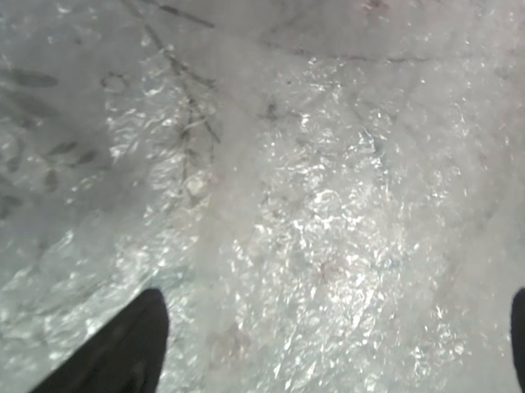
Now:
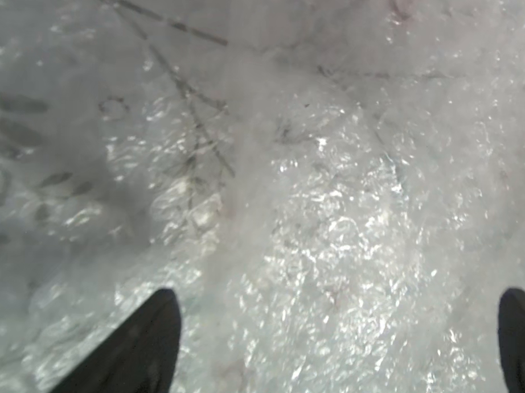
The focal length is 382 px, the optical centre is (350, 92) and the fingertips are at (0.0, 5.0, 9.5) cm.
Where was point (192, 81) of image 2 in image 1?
[184, 59]
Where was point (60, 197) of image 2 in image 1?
[67, 164]
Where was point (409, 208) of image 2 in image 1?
[389, 182]
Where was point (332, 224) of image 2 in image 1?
[316, 196]
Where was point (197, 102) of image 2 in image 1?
[189, 79]
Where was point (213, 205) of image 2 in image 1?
[206, 175]
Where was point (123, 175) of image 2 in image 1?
[123, 145]
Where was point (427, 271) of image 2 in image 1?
[409, 244]
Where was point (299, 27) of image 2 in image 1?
[279, 11]
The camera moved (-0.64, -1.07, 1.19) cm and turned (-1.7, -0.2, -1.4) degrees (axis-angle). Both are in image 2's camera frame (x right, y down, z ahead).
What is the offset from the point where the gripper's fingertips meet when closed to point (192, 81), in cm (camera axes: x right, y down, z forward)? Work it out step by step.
Same point in image 1: (184, 59)
Lens distortion: small
With the camera's turn undone = (184, 59) rotated by (1.7, 0.2, 1.4) degrees = (186, 44)
Shift in y = 44 - 81 = -37 px
Pixels from centre = 44 - 92 = -48 px
Depth = (focal length * move down - pixels from centre * move ahead) / shift = (382 * (-1.07) - (-48) * 1.19) / (-37) = (-408.74 - (-57.12)) / (-37) = -351.62 / (-37) = 9.5 cm
Right of the camera = (x - centre x) * depth / focal length = (192 - 350) * 9.5 / 382 = -3.9 cm
Down from the camera = (y - centre y) * depth / focal length = (81 - 92) * 9.5 / 382 = -0.3 cm
From the fingertips = (right, down, depth) - fingertips = (-3.9, -0.3, 9.5) - (0.0, 5.0, 9.5) = (-3.9, -5.3, 0.0) cm
If I closed now, would that point be between the fingertips? no
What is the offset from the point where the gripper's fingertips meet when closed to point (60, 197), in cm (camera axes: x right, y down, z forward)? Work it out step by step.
Same point in image 1: (67, 164)
Lens distortion: small
With the camera's turn undone = (67, 164) rotated by (1.7, 0.2, 1.4) degrees = (69, 145)
Shift in y = 145 - 197 = -52 px
Pixels from centre = 145 - 92 = 53 px
Depth = (focal length * move down - pixels from centre * move ahead) / shift = (382 * (-1.07) - 53 * 1.19) / (-52) = (-408.74 - 63.07) / (-52) = -471.81 / (-52) = 9.1 cm
Right of the camera = (x - centre x) * depth / focal length = (60 - 350) * 9.1 / 382 = -6.9 cm
Down from the camera = (y - centre y) * depth / focal length = (197 - 92) * 9.1 / 382 = 2.5 cm
From the fingertips = (right, down, depth) - fingertips = (-6.9, 2.5, 9.1) - (0.0, 5.0, 9.5) = (-6.9, -2.5, -0.4) cm
If I closed now, would that point be between the fingertips? no
